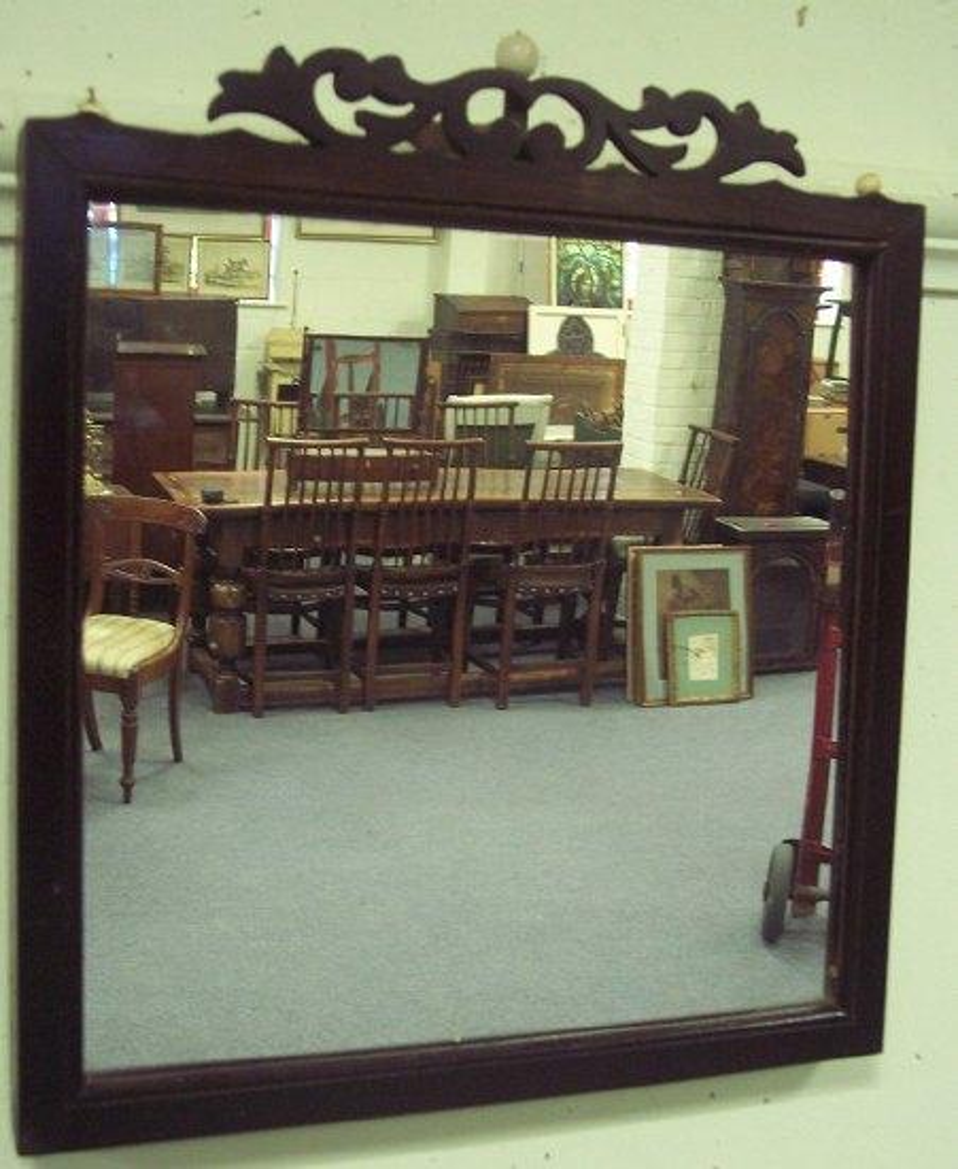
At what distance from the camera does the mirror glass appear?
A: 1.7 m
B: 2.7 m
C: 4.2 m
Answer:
A
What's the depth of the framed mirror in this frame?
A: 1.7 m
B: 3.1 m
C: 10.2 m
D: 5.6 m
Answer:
A
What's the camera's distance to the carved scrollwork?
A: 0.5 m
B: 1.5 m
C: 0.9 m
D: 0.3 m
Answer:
B
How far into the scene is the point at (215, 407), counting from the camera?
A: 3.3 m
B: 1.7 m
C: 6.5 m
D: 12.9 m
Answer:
B
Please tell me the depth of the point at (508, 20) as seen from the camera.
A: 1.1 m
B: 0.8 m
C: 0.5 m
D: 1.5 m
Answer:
D
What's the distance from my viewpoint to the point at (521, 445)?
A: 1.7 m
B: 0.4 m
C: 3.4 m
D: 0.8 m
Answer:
A
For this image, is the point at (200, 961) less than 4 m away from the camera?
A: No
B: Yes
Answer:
B
